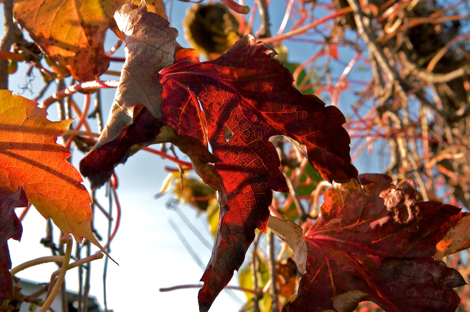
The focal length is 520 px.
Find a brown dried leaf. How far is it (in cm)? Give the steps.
Position in the image: (291, 239)
Endpoints: (273, 215), (306, 271)
Span in the image = √((306 − 273)² + (271 − 215)²) = 65 px
True span ≈ 4.1 cm
Depth = focal length × true span ÷ span in the image = 520 × 4.1 ÷ 65 = 32.8 cm
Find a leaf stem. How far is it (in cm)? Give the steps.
Position in the image: (200, 285)
Endpoints: (158, 289), (255, 292)
Span in the image = √((255 − 158)² + (292 − 289)²) = 97 px
True span ≈ 8.9 cm
Depth = focal length × true span ÷ span in the image = 520 × 8.9 ÷ 97 = 47.7 cm
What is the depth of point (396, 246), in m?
0.341
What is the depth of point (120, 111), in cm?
26.7
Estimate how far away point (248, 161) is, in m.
0.327
